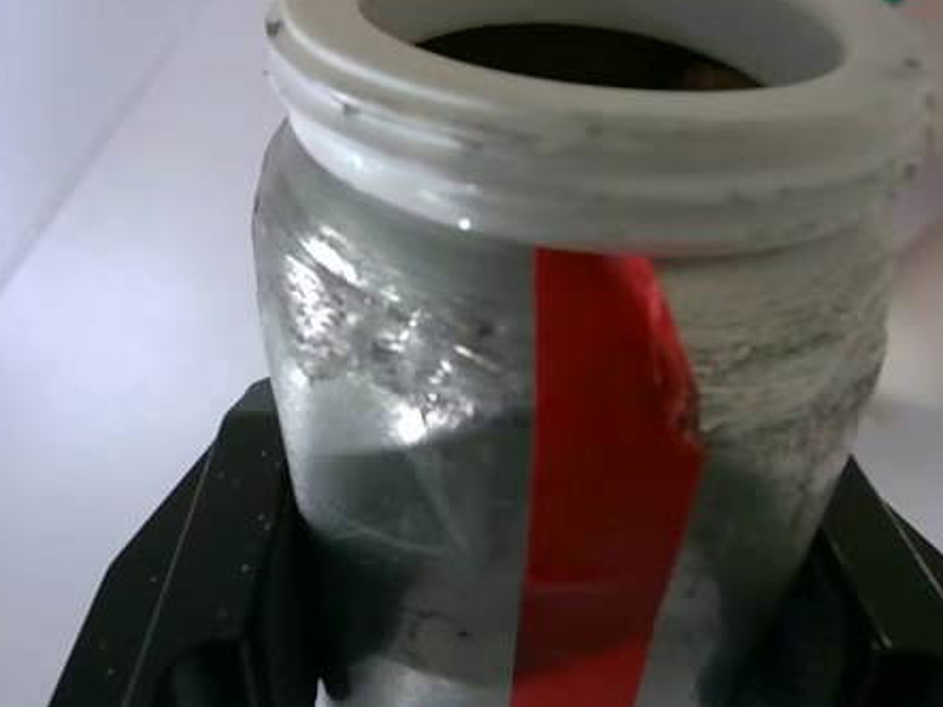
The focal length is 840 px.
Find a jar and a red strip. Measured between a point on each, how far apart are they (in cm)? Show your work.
Jar: at (422, 175), depth ~ 5.4 cm
Red strip: at (616, 448), depth ~ 5.6 cm
Difference in the image plane ~ 2.2 cm
Depth difference = 5.6 - 5.4 = 0.2 cm
Total distance = sqrt(difference in the image plane**2 + depth difference**2) = sqrt(2.2**2 + 0.2**2) = 2.2 cm
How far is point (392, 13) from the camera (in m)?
0.064
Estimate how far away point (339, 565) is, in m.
0.067
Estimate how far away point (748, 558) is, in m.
0.062
